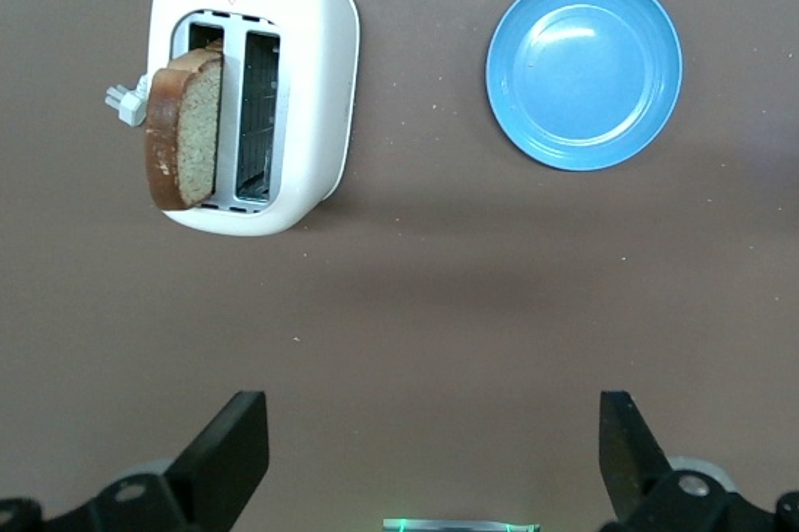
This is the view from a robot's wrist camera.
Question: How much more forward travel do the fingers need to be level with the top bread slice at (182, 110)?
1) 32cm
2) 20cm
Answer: 2)

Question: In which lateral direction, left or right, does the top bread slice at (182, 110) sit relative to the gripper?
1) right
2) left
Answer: 2)

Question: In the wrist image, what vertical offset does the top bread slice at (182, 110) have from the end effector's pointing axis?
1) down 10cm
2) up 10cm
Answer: 2)

